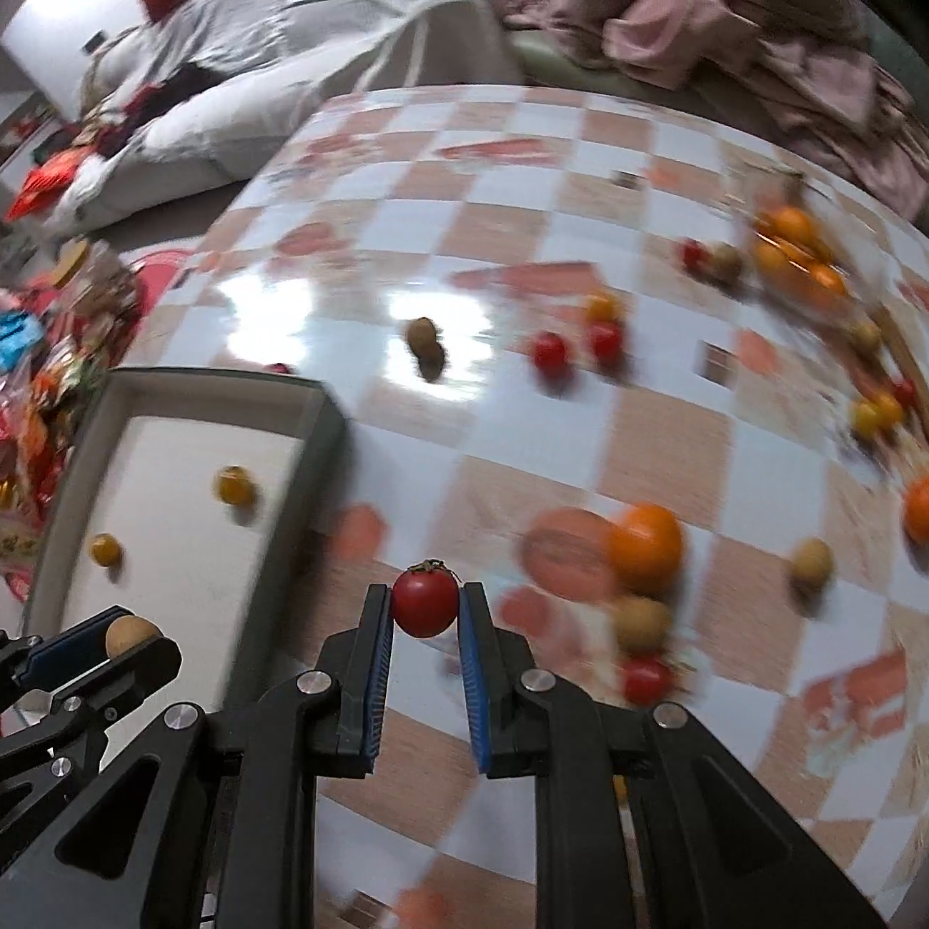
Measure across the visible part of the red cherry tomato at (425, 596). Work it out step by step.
Physical size ≈ 2.1 cm
Edge pixels: (425, 562), (425, 637)
Apparent size = 637 - 562 = 75 px
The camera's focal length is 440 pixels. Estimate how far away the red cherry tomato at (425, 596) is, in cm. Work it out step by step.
Distance = focal length × physical size / apparent size = 440 × 2.1 / 75 = 12.3 cm
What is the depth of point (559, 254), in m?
0.239
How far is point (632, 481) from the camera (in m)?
0.190
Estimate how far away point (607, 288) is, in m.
0.224
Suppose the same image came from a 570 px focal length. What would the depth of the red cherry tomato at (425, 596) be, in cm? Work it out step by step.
Distance = focal length × physical size / apparent size = 570 × 2.1 / 75 = 16.0 cm
